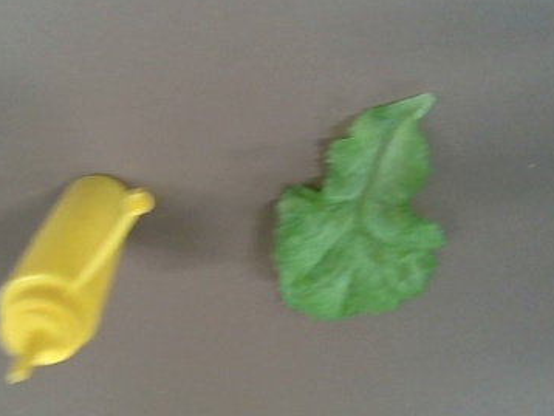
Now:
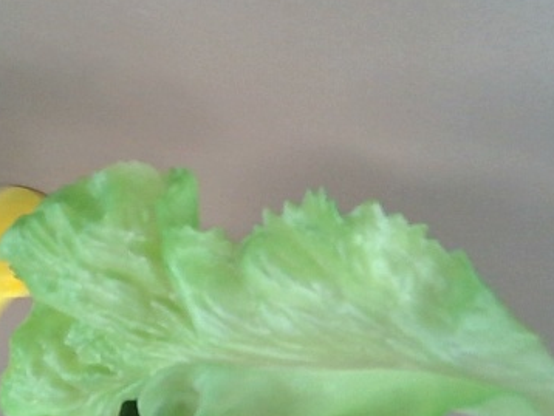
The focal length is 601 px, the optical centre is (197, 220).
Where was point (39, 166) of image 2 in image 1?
[96, 149]
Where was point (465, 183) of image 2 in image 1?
[457, 15]
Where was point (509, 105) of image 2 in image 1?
out of view
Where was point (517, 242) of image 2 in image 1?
[521, 49]
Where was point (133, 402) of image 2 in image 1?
moved
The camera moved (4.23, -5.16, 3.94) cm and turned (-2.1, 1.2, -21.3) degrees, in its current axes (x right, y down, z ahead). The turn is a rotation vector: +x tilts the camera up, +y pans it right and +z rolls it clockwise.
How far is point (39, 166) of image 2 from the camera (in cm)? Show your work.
Same point in image 1: (96, 149)
Lens distortion: small
Without the rotation = (96, 149) rotated by (2.1, -1.2, 21.3) degrees = (120, 92)
Disparity in x = 120 - 39 = 81 px
Pixels from centre = 120 - 197 = -77 px
Depth = (focal length * move right - pixels from centre * move ahead) / disparity = (601 * 4.23 - (-77) * 3.94) / 81 = (2542.23 - (-303.38)) / 81 = 2845.61 / 81 = 35.1 cm
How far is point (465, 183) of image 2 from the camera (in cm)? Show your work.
Same point in image 1: (457, 15)
Lens distortion: small
Without the rotation = (457, 15) rotated by (2.1, -1.2, 21.3) degrees = (505, 100)
Disparity in y = 100 - 183 = -83 px
Pixels from centre = 100 - 220 = -120 px
Depth = (focal length * move down - pixels from centre * move ahead) / disparity = (601 * (-5.16) - (-120) * 3.94) / (-83) = (-3101.16 - (-472.8)) / (-83) = -2628.36 / (-83) = 31.7 cm
